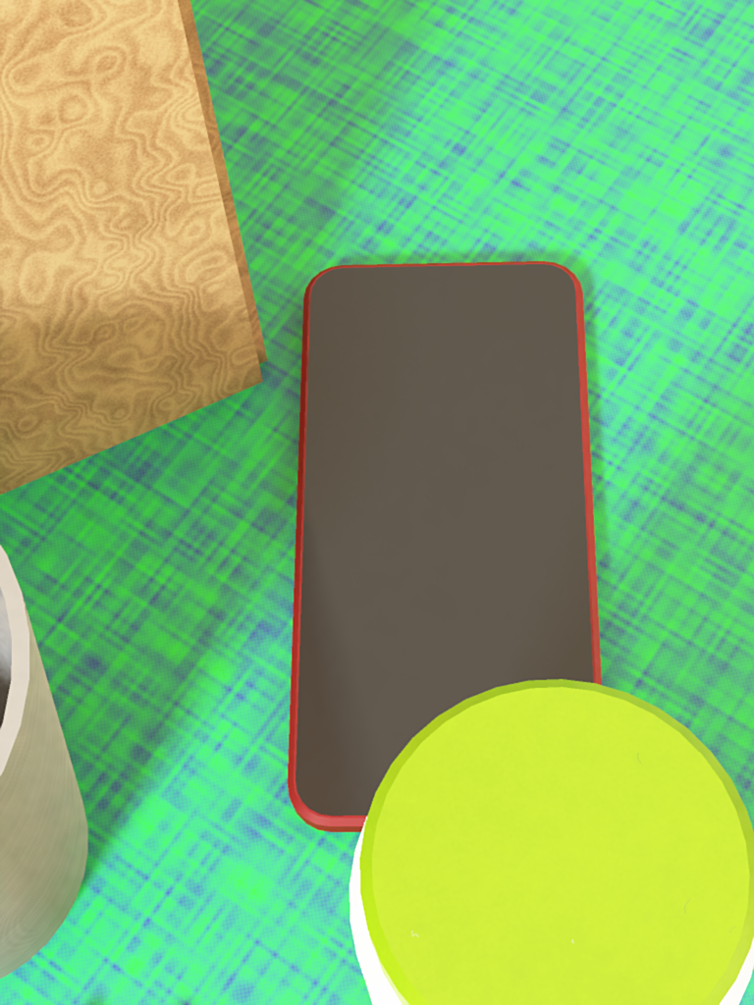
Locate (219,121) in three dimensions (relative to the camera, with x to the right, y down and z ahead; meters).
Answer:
(-0.043, -0.105, 0.475)

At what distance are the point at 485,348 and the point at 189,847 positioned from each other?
0.141m

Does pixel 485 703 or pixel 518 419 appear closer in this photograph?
pixel 485 703

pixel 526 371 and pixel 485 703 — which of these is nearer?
pixel 485 703

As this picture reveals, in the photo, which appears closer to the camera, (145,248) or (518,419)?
(145,248)

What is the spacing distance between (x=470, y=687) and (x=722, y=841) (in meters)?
0.138

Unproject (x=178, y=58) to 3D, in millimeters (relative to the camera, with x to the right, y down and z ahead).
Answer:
(-37, -84, 325)

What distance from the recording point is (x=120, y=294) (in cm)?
38.0

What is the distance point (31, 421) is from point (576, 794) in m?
0.194

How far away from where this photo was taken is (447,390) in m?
0.425

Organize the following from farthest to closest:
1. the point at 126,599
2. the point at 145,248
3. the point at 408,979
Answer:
the point at 126,599 → the point at 145,248 → the point at 408,979

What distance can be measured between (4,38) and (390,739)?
173mm

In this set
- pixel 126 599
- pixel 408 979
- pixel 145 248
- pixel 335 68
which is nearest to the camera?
pixel 408 979

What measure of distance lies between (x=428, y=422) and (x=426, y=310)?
0.032 meters

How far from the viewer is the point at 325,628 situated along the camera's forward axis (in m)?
0.400

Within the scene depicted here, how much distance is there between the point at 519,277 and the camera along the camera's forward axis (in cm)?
43.8

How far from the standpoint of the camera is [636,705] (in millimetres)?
267

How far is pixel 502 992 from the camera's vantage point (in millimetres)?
249

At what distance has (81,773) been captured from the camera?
0.397 m

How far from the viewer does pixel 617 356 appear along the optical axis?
0.437 meters

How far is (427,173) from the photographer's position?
0.464 meters

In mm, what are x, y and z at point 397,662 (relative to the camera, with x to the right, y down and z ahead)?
(5, 37, 396)
